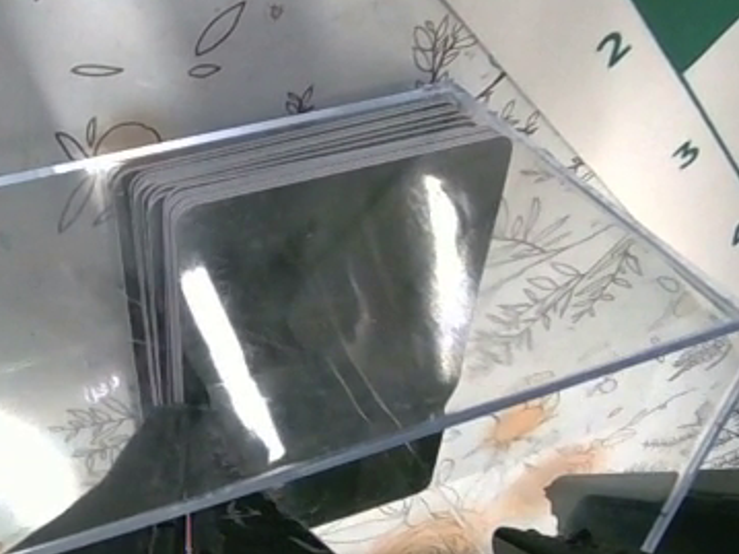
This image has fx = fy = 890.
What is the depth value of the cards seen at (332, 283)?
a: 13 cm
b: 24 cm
a
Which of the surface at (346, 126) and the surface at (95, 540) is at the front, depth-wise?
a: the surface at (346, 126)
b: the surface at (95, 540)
b
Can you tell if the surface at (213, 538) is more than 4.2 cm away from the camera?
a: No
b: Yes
b
